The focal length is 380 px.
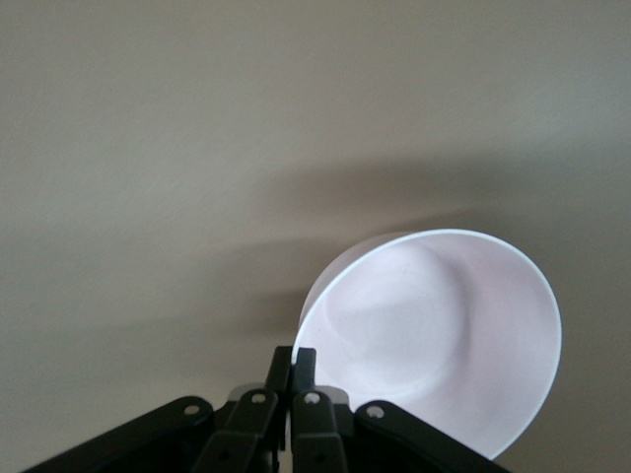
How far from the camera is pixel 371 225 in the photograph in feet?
0.773

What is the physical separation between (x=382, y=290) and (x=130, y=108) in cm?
17.9

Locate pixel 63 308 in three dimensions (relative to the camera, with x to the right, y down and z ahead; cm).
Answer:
(-16.2, 4.3, 24.1)

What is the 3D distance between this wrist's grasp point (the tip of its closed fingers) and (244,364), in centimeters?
9.3

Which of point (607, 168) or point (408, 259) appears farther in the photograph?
point (607, 168)

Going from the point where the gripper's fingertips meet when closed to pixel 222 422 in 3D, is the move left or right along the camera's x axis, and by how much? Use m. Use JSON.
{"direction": "left", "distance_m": 0.018}

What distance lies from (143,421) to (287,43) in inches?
7.99

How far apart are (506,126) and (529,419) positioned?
161 millimetres

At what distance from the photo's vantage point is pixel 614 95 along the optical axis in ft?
0.744

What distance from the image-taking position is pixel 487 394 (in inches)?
7.06

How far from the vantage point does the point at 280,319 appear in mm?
243

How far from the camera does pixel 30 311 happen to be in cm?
24.1

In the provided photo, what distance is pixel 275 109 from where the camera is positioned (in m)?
0.225

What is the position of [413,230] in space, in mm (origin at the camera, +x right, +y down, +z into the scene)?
(59, -7, 237)

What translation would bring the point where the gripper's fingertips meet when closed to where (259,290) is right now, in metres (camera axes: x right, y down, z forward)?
(-0.027, -0.031, 0.076)

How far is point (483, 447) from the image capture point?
0.544 feet

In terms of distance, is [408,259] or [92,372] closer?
[408,259]

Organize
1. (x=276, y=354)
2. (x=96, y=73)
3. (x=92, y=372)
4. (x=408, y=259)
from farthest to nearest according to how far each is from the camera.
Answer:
1. (x=92, y=372)
2. (x=96, y=73)
3. (x=408, y=259)
4. (x=276, y=354)

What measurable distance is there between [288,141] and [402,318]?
121mm

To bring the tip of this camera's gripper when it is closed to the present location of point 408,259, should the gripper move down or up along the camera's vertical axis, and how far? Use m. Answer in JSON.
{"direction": "up", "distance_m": 0.053}

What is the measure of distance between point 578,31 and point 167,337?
1.019ft

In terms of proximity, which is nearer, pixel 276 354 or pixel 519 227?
pixel 276 354

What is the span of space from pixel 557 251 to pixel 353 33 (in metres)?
0.183

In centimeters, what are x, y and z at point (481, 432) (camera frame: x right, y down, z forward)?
(7.4, 8.6, 17.1)

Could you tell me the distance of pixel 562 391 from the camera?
0.253 m

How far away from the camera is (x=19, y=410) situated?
0.820ft

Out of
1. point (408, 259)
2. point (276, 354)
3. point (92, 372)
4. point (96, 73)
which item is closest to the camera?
point (276, 354)
